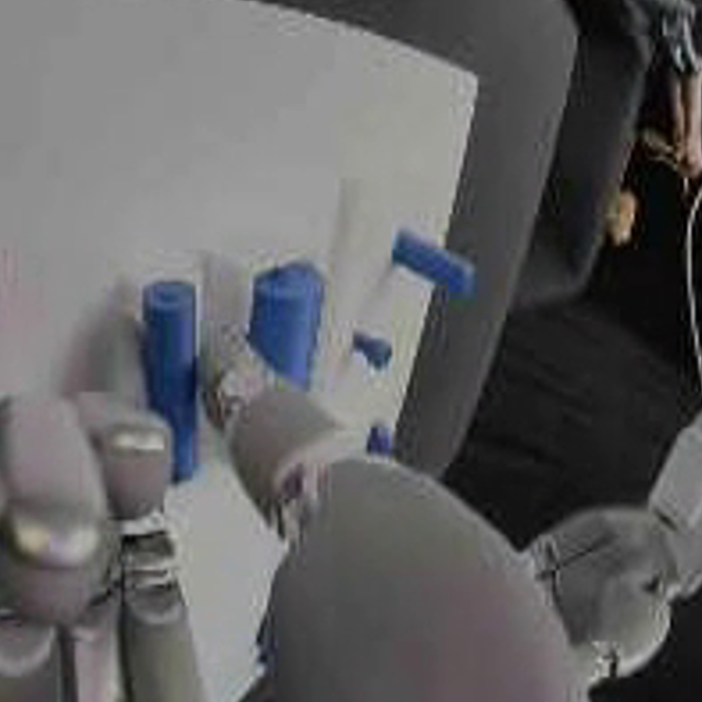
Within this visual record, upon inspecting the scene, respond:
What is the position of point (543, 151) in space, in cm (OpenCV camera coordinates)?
(25.9, -21.2, 62.0)

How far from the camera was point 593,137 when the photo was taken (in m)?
1.362

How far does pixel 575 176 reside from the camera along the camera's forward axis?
1426 millimetres

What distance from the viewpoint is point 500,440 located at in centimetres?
167.9

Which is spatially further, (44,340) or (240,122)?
(240,122)

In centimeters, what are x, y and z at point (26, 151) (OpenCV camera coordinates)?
(-6.8, -3.9, 8.8)

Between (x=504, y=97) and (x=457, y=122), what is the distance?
0.116 meters

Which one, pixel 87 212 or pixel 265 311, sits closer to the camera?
pixel 87 212

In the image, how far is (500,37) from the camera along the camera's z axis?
0.343 metres

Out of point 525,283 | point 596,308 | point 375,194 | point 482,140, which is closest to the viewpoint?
point 375,194

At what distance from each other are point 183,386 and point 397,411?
0.292m

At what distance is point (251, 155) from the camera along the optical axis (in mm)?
154

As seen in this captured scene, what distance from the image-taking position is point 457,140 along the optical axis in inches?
12.50

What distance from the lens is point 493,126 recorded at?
388 millimetres

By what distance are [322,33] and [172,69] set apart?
0.224ft

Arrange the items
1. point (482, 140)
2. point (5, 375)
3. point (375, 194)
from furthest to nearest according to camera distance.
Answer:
point (482, 140)
point (375, 194)
point (5, 375)

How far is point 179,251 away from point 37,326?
0.049m

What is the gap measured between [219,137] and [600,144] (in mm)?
1521

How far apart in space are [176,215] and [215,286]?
0.093ft

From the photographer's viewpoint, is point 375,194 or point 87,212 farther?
point 375,194

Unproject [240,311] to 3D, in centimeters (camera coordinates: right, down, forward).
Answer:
(-3.9, -1.2, 17.2)

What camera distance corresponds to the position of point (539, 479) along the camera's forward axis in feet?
5.187

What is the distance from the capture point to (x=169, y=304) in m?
0.118
